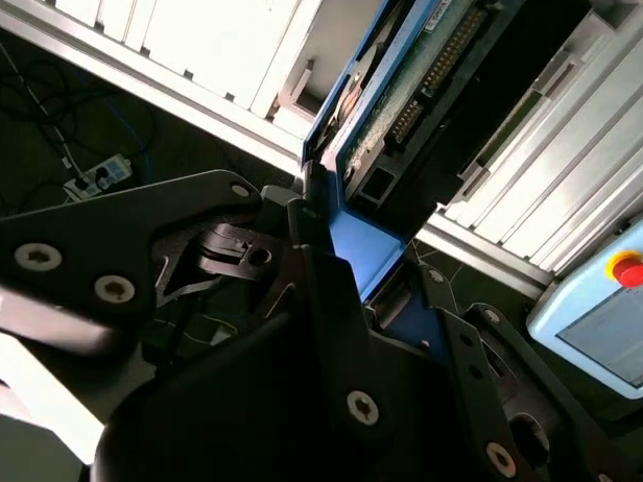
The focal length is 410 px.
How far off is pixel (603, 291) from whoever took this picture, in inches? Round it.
17 inches
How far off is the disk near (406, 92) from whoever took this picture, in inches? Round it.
5 inches
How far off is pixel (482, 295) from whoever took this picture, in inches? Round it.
62 inches
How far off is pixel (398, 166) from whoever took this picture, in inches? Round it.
5 inches
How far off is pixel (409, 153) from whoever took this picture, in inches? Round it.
5 inches
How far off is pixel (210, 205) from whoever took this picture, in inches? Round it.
4 inches
